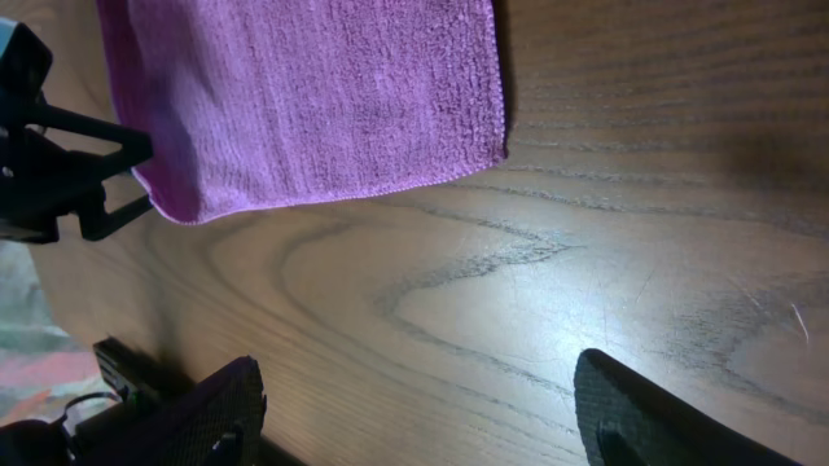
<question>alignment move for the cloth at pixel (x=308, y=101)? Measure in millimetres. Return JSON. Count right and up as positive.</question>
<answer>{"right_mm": -53, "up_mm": 42}</answer>
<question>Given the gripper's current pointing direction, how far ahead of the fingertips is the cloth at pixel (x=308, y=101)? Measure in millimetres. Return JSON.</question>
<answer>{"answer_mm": 152}</answer>
